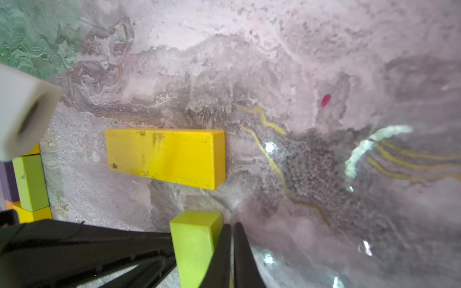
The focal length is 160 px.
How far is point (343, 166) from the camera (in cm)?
7.2
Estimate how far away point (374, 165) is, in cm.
6.8
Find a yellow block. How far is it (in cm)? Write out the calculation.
Pixel: (175, 155)
Endpoints: (164, 180), (165, 129)
Size in pixels = √((165 − 164)² + (180 − 129)²) = 51 px
Physical size ≈ 2.9 cm
Depth = focal length × physical size ÷ size in pixels = 160 × 2.9 ÷ 51 = 9.1 cm
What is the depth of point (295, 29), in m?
0.073
